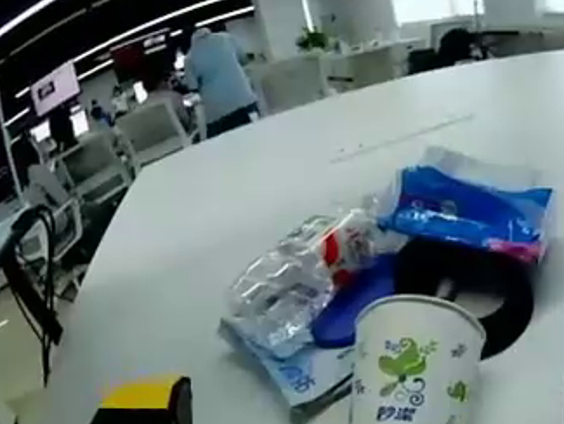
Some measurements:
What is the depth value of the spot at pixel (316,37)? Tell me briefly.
About 11.6ft from the camera.

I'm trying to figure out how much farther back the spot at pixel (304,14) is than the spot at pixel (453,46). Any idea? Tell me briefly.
By about 10.5ft.

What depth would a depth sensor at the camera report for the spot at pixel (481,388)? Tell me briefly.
About 0.6ft.

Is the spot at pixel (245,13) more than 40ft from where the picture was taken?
no

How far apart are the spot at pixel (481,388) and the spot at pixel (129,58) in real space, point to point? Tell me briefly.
My estimate is 11.8ft.

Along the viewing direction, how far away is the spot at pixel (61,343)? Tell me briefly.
The spot at pixel (61,343) sits about 1.3ft away.

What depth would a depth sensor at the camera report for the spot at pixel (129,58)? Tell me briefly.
Estimated at 9.9ft.

